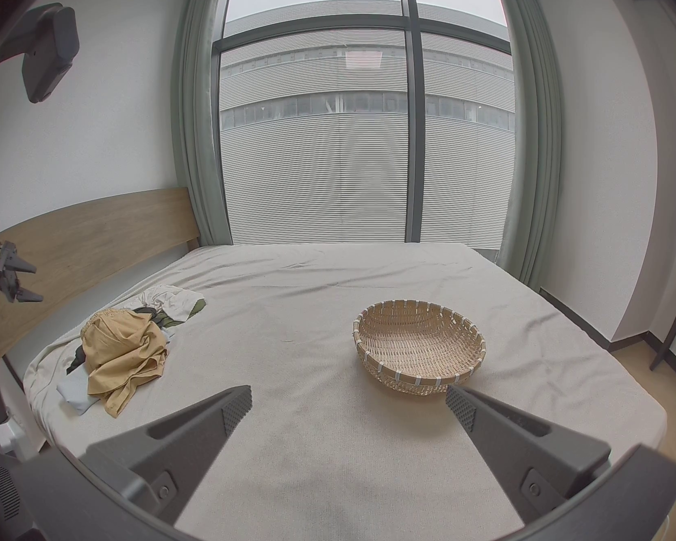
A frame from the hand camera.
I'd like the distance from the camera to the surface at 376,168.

roughly 135.4cm

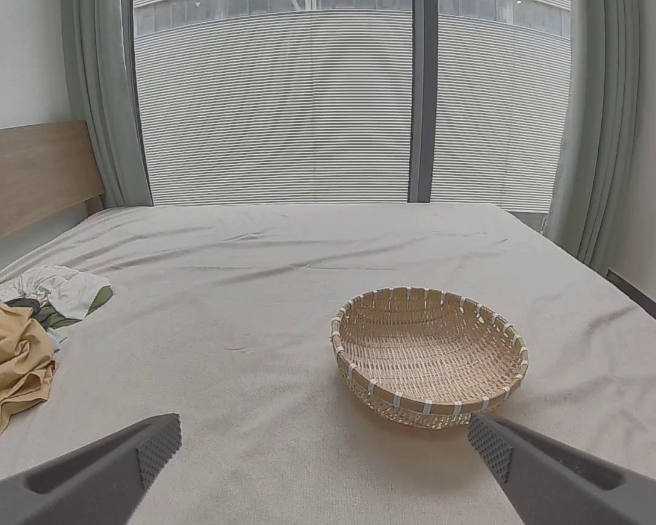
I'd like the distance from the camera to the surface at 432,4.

roughly 105.1cm

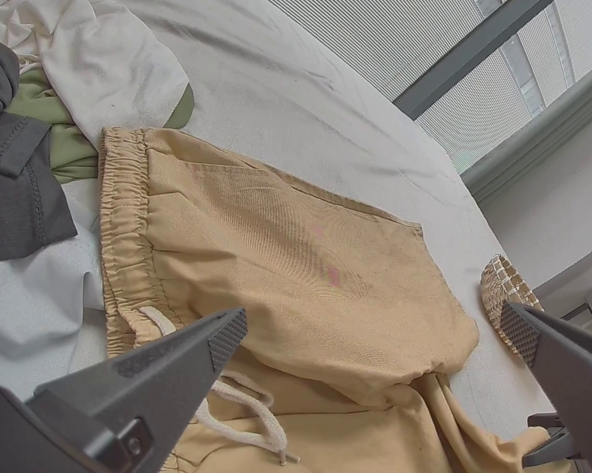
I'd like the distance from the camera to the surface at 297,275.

roughly 24.0cm

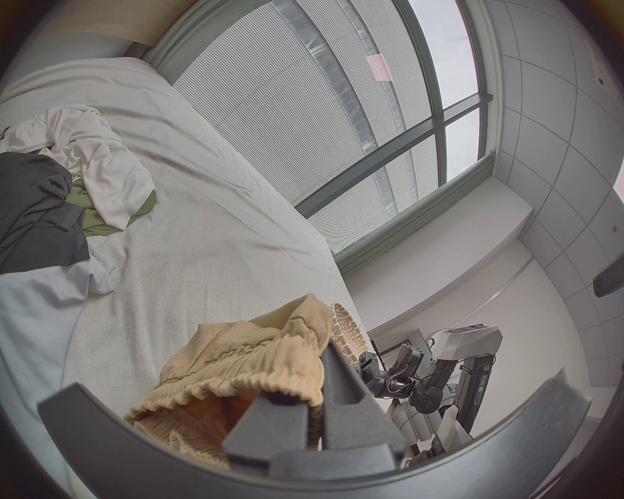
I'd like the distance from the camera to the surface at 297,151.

roughly 116.8cm

